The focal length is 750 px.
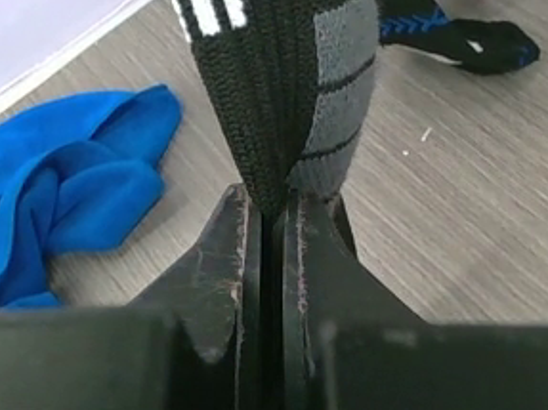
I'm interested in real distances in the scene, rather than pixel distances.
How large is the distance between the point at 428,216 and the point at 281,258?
1.067 ft

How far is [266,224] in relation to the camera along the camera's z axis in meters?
0.12

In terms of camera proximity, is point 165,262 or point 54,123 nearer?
point 165,262

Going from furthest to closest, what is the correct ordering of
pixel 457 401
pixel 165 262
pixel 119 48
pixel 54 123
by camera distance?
pixel 119 48 → pixel 54 123 → pixel 165 262 → pixel 457 401

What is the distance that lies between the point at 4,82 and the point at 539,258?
452 millimetres

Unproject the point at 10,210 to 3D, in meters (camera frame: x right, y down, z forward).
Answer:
(-0.153, 0.003, 0.440)

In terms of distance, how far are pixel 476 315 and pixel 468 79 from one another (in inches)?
6.03

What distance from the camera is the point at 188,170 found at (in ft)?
1.58

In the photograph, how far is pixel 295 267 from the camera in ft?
0.33

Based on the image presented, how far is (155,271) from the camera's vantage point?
453 millimetres

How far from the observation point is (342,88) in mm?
131

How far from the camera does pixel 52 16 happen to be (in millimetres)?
610

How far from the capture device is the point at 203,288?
9.4 cm

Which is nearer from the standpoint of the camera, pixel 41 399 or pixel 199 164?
pixel 41 399

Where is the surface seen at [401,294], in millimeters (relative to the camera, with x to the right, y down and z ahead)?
(68, 47, 406)

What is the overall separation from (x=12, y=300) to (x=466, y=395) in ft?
1.40

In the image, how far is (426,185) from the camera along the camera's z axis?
1.417ft

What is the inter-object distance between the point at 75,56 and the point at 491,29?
311 mm

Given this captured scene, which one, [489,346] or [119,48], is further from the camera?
[119,48]

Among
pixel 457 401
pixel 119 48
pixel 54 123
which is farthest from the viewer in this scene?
pixel 119 48

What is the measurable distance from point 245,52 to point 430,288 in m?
0.31

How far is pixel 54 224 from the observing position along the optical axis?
0.47 metres

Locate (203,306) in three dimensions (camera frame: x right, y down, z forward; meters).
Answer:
(-0.008, 0.011, 0.088)
